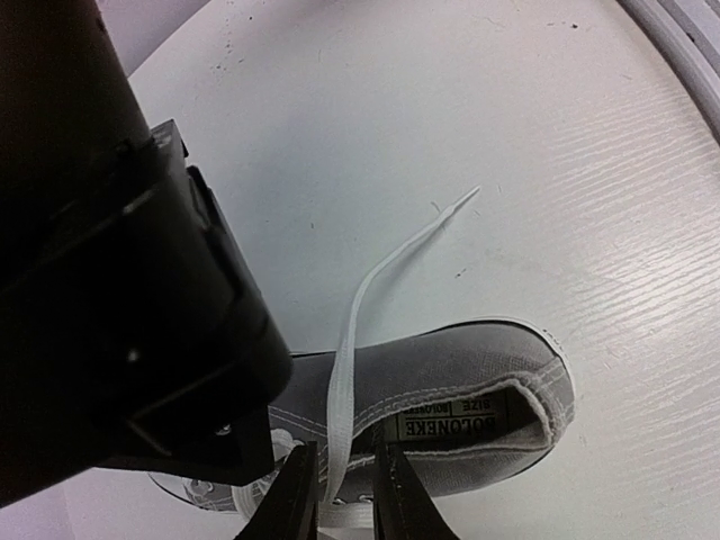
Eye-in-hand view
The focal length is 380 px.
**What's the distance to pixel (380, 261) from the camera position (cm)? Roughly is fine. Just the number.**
19

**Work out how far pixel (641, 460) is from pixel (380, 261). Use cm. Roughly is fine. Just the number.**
16

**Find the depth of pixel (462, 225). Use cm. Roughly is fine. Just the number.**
18

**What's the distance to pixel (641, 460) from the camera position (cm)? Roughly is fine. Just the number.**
11

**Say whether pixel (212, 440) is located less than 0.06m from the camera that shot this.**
No

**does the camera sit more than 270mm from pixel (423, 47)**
No

